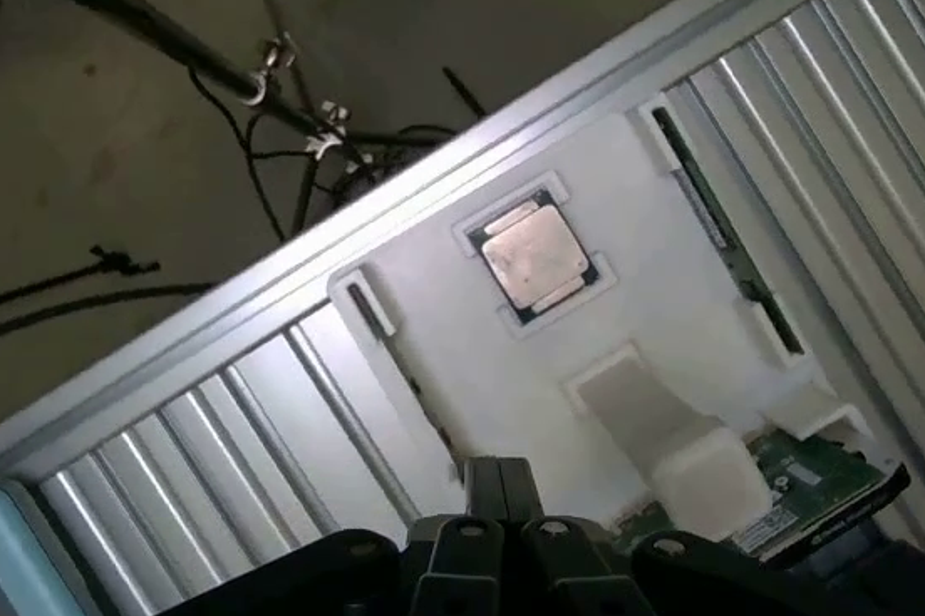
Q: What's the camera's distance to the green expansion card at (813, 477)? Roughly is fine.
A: Depth: 28 cm.
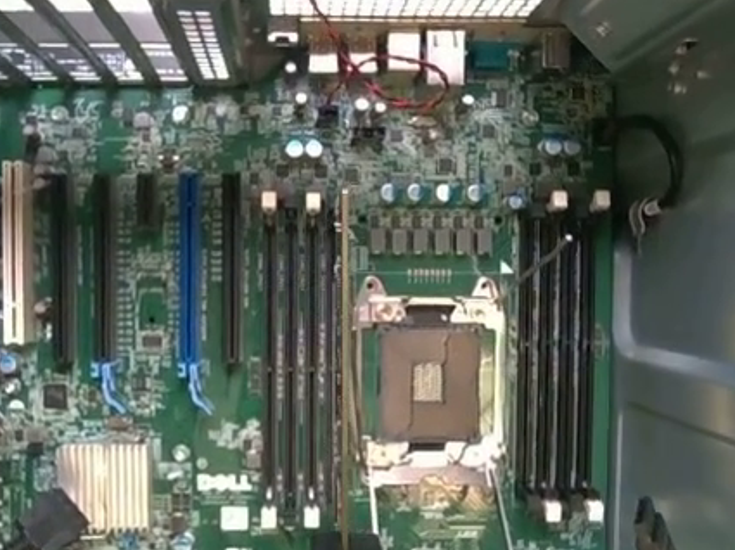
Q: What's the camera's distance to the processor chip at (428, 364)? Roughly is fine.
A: Depth: 34 cm.
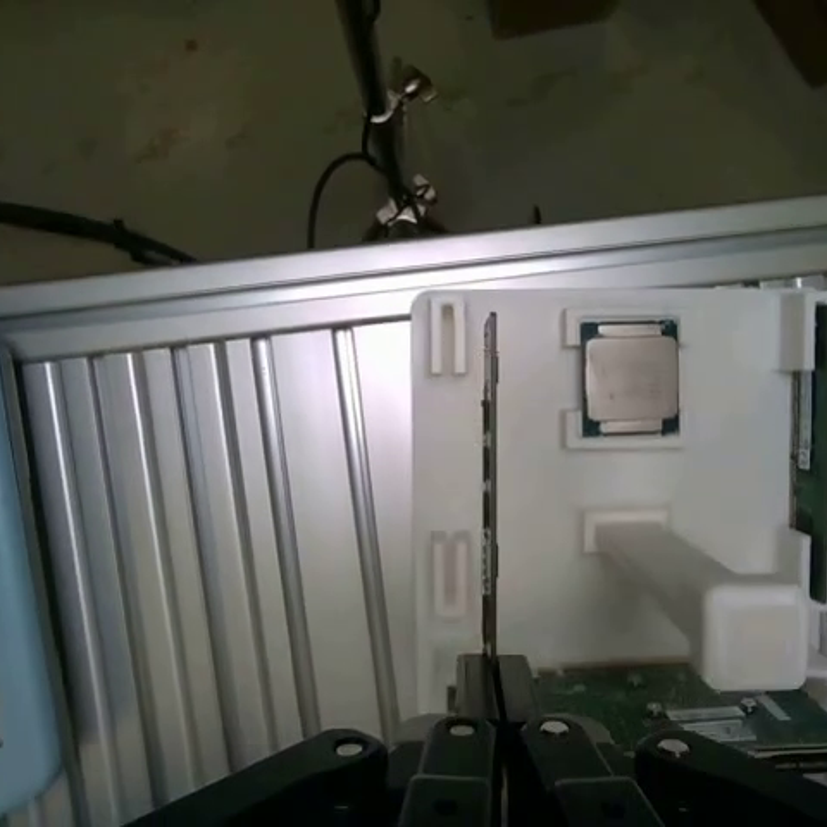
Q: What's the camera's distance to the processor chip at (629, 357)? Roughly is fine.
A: Depth: 31 cm.
